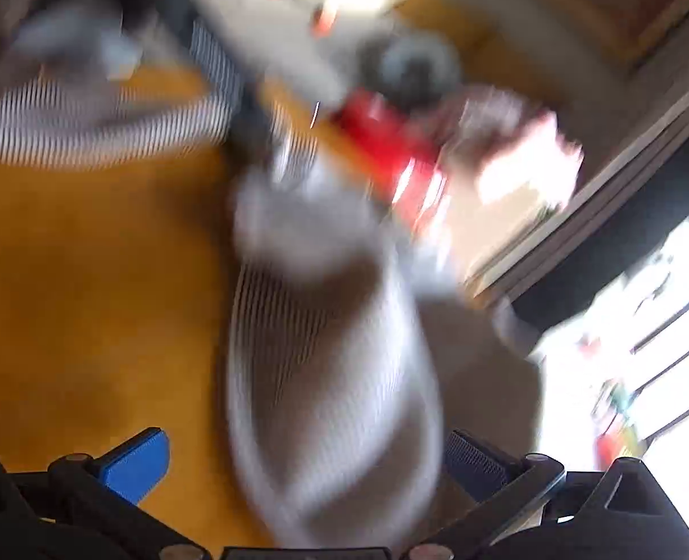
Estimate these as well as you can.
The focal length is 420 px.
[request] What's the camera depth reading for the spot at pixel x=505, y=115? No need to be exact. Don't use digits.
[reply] eighty-three centimetres
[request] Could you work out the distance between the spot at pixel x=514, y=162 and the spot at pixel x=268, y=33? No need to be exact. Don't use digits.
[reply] seventy-two centimetres
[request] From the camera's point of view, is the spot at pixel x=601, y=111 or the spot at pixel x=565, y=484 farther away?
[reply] the spot at pixel x=601, y=111
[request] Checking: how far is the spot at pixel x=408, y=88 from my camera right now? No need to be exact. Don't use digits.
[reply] one hundred thirty-four centimetres
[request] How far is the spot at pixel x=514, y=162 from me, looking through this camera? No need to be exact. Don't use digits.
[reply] seventy-seven centimetres
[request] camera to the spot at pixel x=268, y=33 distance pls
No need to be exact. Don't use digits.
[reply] one hundred centimetres
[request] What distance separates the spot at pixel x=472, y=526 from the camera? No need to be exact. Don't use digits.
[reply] six centimetres
